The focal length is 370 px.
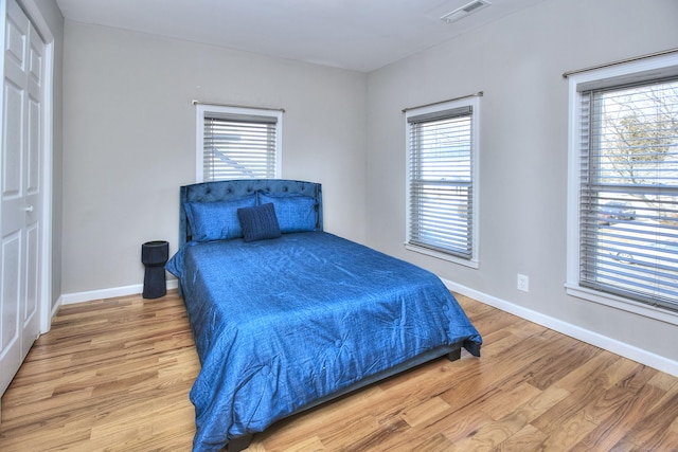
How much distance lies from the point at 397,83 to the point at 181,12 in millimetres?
2277

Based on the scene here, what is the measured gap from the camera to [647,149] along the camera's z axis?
222 centimetres

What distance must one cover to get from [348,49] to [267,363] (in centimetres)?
328

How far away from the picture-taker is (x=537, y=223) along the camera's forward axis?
9.32ft

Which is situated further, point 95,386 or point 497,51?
point 497,51

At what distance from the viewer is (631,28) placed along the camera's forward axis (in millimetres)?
2248

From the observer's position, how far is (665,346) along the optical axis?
2193 mm

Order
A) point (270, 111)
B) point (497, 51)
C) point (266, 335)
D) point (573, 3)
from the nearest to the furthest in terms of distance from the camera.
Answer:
point (266, 335) → point (573, 3) → point (497, 51) → point (270, 111)

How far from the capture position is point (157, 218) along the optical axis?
140 inches

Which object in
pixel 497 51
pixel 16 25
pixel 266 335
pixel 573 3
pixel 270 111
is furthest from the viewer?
pixel 270 111

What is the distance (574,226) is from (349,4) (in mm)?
2341

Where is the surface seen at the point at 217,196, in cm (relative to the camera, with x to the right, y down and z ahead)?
(-122, -30, 368)

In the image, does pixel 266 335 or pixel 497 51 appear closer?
pixel 266 335

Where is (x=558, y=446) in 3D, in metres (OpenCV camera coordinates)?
(0.96, 0.96, 1.59)

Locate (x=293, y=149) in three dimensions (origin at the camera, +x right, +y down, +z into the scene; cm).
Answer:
(-51, -87, 418)

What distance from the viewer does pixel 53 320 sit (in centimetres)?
288

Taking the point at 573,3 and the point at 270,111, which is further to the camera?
the point at 270,111

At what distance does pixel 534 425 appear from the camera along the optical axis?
1.72m

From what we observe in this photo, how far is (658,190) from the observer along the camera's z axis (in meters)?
2.19

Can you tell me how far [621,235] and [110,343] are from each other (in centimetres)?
349

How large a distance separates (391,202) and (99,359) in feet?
10.4

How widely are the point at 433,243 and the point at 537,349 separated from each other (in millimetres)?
1580

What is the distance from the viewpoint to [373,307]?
1.92 meters
